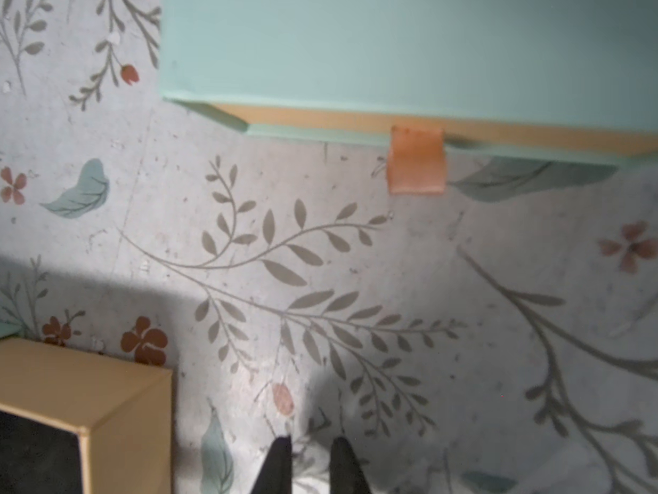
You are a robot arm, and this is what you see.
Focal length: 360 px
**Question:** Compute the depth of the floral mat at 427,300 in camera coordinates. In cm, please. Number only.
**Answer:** 9.4

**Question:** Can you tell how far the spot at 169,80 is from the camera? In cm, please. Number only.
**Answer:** 6.4

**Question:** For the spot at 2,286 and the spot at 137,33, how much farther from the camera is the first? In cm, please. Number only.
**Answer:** 2.0

